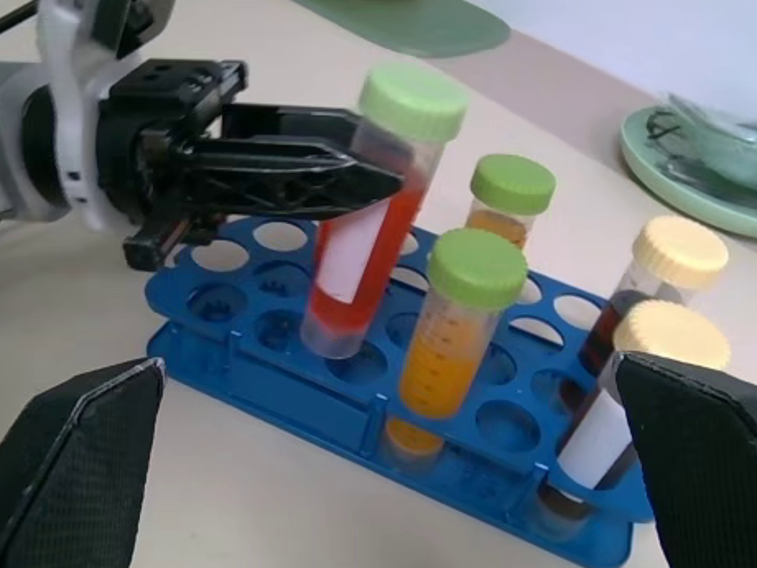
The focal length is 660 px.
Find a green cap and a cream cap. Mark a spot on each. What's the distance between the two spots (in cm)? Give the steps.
Green cap: pixel (478, 269), depth ~ 22.3 cm
Cream cap: pixel (675, 247), depth ~ 25.2 cm
Difference across the image ~ 8.3 cm
Depth difference = 25.2 - 22.3 = 2.9 cm
Distance = sqrt(difference across the image**2 + depth difference**2) = sqrt(8.3**2 + 2.9**2) = 8.8 cm
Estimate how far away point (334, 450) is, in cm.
29.5
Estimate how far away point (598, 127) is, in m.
0.59
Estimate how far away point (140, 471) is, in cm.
9.0
